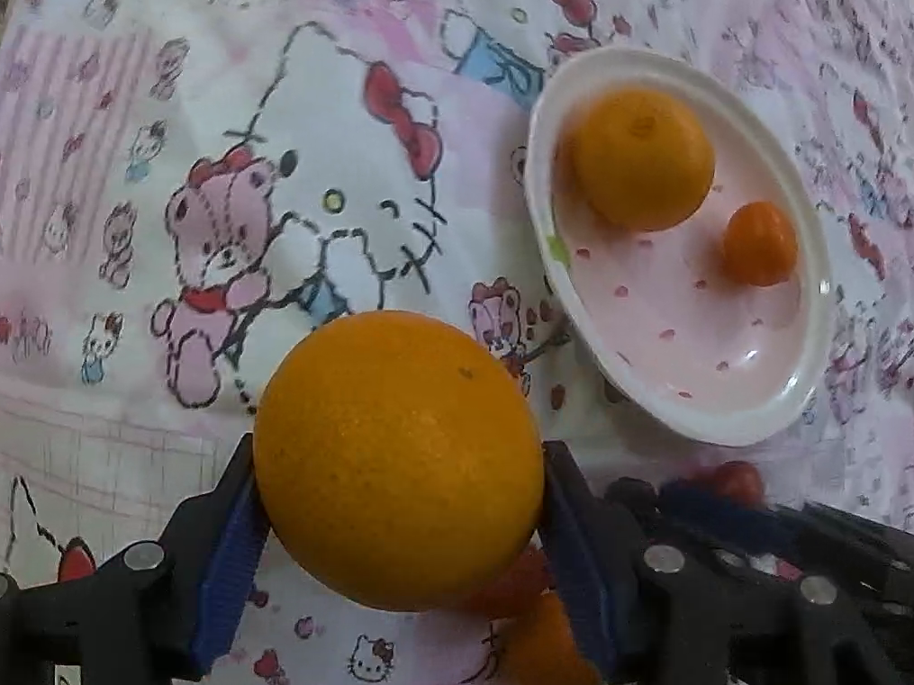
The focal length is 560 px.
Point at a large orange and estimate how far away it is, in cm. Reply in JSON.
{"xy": [396, 445], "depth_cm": 8.7}
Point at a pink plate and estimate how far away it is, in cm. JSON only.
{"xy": [726, 363], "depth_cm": 23.6}
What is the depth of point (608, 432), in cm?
21.0
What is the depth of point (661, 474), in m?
0.21
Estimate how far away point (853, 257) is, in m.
0.27
